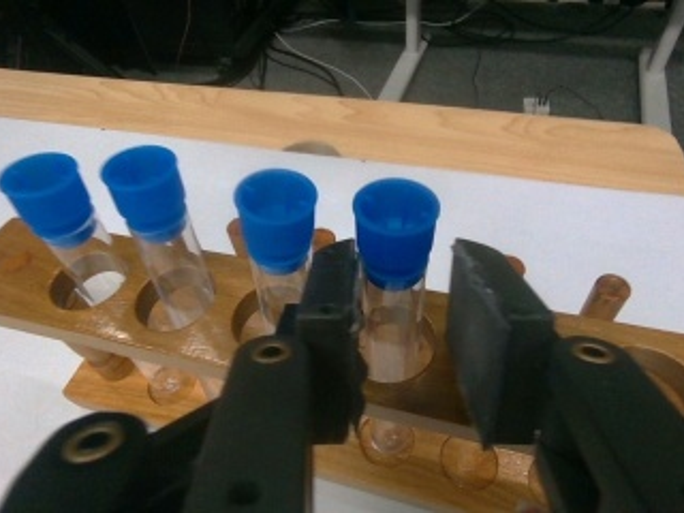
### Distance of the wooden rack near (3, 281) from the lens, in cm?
The camera is 14.2 centimetres from the wooden rack near (3, 281).

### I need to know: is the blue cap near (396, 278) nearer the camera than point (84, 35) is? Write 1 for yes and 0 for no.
1

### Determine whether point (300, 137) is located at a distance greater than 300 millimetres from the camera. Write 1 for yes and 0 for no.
1

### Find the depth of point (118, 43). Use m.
It's about 1.436 metres away.

